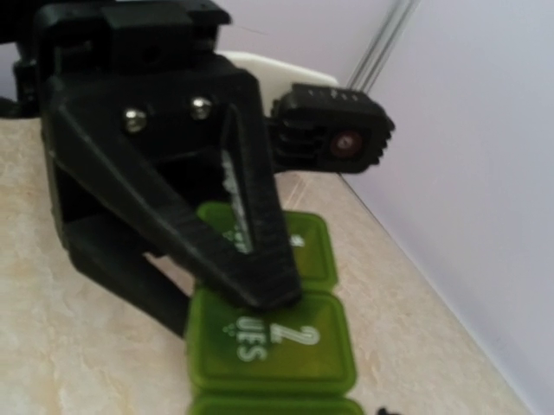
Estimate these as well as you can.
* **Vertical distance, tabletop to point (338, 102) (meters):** 0.256
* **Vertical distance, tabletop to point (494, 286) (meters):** 0.059
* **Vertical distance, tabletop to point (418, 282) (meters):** 0.000
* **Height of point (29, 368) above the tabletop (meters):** 0.000
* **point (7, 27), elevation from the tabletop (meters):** 0.225
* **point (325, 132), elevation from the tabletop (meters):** 0.242
